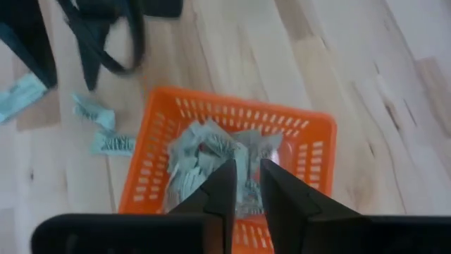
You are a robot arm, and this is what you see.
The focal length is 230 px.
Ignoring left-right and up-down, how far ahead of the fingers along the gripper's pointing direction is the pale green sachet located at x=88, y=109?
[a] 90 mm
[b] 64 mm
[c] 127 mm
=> [c]
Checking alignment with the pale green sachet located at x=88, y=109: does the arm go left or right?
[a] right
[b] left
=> [b]
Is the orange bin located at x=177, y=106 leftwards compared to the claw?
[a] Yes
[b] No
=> [a]
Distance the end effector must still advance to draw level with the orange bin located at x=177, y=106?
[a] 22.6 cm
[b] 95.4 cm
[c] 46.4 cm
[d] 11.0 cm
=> [d]
